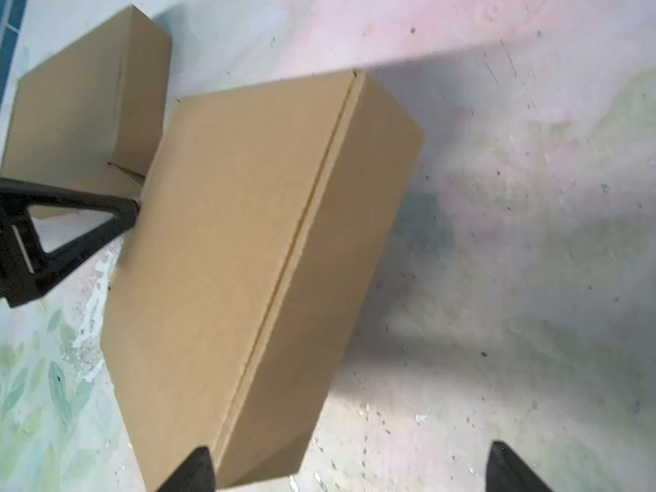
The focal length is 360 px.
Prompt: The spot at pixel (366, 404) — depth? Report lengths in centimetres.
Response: 20.1 centimetres.

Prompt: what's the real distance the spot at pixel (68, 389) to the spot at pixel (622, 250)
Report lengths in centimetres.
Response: 43.1 centimetres.

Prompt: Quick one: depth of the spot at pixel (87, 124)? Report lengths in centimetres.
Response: 33.3 centimetres.

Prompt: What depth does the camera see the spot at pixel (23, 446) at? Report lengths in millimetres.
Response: 361 millimetres.

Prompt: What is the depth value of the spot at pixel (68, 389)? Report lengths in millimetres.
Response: 343 millimetres.

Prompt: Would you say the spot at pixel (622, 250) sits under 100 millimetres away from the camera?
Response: Nope.

